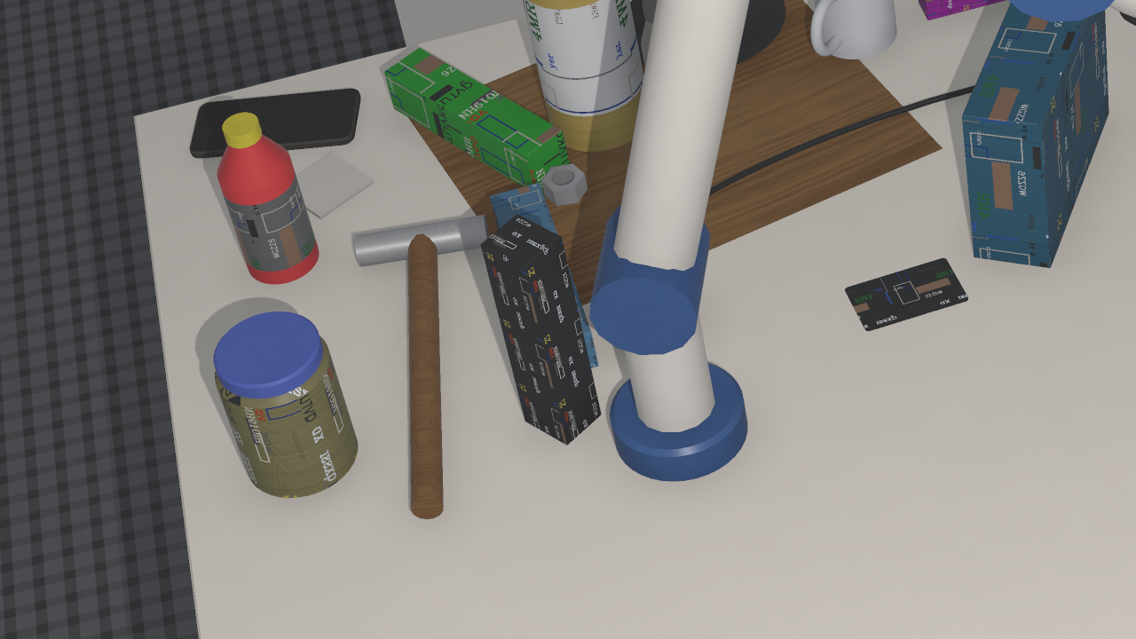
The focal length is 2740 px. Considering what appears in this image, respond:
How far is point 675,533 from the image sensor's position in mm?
2030

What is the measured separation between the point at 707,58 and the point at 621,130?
1.815 ft

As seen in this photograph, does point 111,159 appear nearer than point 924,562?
No

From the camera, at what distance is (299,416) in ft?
6.753

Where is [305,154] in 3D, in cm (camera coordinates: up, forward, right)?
(14.6, 242.4, -23.2)

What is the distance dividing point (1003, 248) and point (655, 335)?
1.158 feet

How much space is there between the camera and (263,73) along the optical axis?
3.818 m

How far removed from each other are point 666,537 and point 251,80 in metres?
1.919

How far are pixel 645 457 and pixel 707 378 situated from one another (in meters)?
0.075

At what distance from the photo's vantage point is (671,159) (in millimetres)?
1864

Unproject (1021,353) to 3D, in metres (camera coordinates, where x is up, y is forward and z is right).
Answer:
(-0.026, 2.105, 0.348)

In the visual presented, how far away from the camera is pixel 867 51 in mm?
2388

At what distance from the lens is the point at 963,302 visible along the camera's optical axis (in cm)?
215.5

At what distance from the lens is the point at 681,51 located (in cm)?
179.8

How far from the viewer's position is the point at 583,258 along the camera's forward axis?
89.16 inches

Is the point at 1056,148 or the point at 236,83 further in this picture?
the point at 236,83

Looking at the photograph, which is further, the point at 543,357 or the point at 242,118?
the point at 242,118
